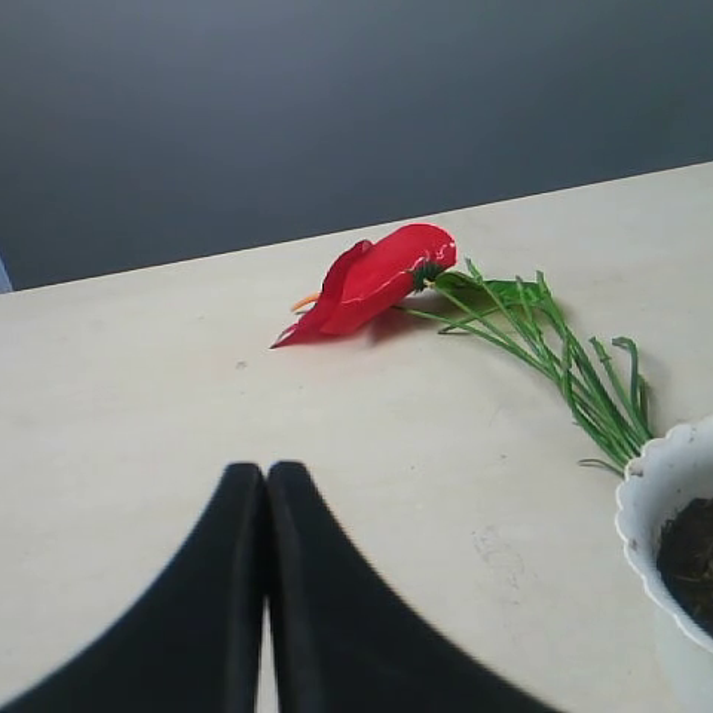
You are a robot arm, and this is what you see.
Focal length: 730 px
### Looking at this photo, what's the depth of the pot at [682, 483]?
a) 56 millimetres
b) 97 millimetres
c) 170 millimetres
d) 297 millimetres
d)

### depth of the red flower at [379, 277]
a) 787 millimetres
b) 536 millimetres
b)

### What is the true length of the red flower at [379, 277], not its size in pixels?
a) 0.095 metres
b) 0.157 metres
b)

